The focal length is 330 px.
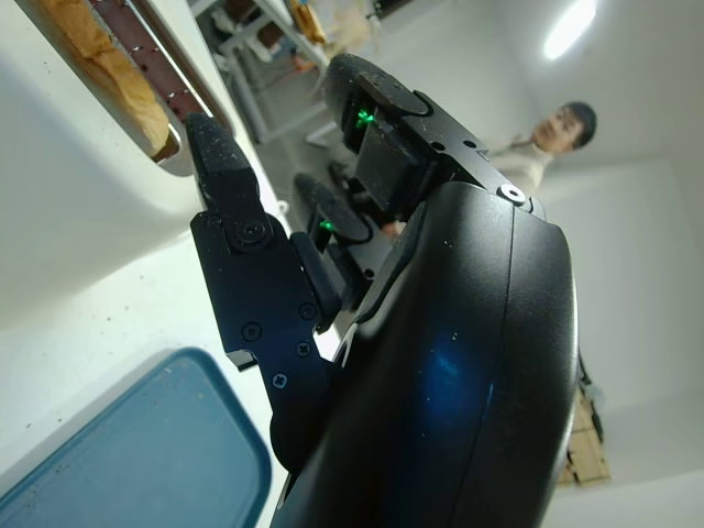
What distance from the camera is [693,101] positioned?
228.2cm

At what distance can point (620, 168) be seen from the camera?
269.9 centimetres

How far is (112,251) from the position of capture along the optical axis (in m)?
0.139

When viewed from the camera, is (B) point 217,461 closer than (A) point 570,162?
Yes

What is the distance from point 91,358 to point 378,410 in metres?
0.253

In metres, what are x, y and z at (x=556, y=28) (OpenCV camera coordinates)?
(1.889, -2.017, 2.842)

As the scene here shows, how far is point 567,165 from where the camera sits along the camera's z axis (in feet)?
9.396

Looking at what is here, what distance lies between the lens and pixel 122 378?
0.240 meters

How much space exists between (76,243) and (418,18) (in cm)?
412.9

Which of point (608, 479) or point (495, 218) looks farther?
point (608, 479)

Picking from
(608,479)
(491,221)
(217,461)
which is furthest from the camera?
(608,479)

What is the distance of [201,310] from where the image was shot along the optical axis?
331 millimetres

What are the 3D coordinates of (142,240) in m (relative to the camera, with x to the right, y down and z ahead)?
(-0.081, -0.007, 0.136)

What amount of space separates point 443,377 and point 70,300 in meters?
0.268

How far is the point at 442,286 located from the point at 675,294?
3.733 metres

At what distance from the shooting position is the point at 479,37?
3158mm

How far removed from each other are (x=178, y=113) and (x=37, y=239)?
0.091m

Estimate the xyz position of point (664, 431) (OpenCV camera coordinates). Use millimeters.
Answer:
(2648, 1415, 2593)

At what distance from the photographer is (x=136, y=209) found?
0.122m

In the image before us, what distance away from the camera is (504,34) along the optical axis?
120.79 inches

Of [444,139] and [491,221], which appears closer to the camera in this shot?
[491,221]

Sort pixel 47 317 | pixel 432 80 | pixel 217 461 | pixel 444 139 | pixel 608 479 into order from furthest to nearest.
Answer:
pixel 432 80
pixel 608 479
pixel 217 461
pixel 47 317
pixel 444 139

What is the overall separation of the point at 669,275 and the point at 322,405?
12.142 ft
